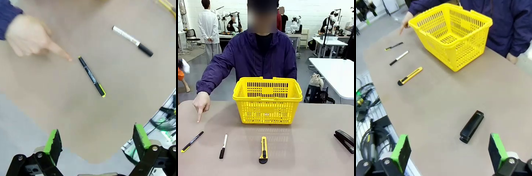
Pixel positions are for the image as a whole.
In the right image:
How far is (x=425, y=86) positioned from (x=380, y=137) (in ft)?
1.214

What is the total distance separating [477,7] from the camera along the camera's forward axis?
2.322 ft

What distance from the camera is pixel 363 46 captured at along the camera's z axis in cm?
287.8

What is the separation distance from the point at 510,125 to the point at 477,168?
0.190 meters

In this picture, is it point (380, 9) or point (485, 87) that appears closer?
point (485, 87)

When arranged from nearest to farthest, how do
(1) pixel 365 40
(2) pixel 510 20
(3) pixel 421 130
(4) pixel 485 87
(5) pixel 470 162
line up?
1. (5) pixel 470 162
2. (3) pixel 421 130
3. (4) pixel 485 87
4. (2) pixel 510 20
5. (1) pixel 365 40

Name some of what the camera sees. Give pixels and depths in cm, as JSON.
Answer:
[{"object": "yellow basket", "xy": [469, 51], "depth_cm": 61.0}, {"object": "black stapler", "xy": [471, 126], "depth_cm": 46.5}]

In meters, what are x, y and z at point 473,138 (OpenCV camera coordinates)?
(0.101, 0.173, 0.482)

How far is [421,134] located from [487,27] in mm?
504

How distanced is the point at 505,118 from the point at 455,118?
18.9cm

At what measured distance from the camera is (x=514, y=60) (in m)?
0.790

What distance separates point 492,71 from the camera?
2.068 feet

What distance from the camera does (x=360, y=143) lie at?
2.259 feet

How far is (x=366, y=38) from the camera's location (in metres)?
3.101

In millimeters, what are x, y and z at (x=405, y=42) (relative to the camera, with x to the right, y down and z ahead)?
(-255, -303, 914)

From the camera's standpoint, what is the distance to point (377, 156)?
2.084 feet

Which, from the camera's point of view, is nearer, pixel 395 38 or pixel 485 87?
pixel 485 87

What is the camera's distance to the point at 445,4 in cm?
72.6
